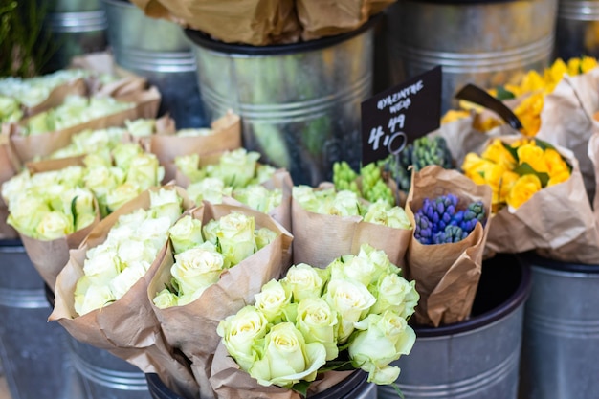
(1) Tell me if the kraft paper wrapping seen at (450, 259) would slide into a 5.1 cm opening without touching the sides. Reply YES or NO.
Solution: NO.
